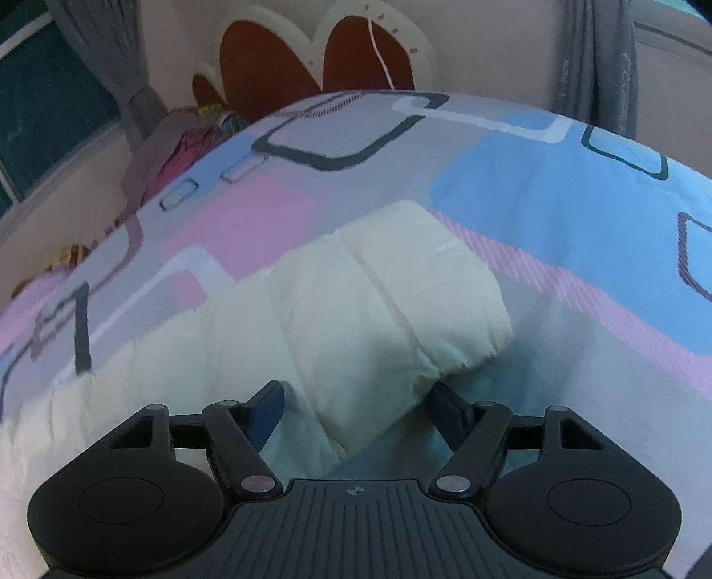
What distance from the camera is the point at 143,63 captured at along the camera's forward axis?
3.520 feet

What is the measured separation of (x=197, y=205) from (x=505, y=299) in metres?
0.36

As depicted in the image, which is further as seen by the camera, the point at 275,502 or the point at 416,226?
the point at 416,226

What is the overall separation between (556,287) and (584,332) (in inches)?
1.32

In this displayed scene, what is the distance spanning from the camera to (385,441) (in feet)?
0.46

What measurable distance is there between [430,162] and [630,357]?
0.24 metres

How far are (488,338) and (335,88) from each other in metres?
0.93

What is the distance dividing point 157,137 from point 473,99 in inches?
52.68

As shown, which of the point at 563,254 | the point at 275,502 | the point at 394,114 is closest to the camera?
the point at 275,502

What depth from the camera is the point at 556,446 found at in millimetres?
64

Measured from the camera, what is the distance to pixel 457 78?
60.5 cm

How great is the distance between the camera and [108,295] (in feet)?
0.98

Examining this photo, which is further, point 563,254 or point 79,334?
point 79,334

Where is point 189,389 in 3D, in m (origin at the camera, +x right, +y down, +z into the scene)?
(-0.101, 0.049, 0.179)

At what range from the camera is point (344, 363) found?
0.16m

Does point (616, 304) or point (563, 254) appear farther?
point (563, 254)

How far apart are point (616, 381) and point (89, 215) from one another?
1950mm

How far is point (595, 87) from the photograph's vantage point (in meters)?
0.34

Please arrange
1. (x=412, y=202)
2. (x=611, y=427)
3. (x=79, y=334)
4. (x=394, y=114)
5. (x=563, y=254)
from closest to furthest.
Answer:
1. (x=611, y=427)
2. (x=563, y=254)
3. (x=412, y=202)
4. (x=79, y=334)
5. (x=394, y=114)

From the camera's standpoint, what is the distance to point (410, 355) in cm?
15.0

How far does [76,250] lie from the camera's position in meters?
1.12

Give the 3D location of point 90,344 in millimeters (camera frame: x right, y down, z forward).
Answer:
(-266, 37, 252)

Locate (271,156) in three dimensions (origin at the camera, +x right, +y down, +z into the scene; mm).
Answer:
(-113, -200, 397)
